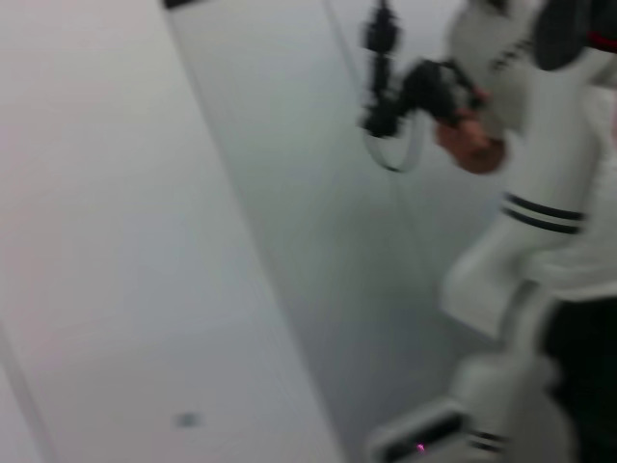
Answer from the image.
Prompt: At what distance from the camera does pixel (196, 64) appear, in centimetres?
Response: About 144.0 cm.

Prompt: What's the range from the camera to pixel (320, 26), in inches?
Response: About 58.0 in.

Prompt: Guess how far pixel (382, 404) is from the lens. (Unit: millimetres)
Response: About 1401 mm.

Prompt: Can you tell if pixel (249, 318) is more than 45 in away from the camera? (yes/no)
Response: No.

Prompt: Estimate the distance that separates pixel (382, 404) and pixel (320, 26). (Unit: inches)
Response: About 36.9 in.

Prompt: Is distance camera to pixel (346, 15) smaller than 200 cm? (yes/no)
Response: Yes.

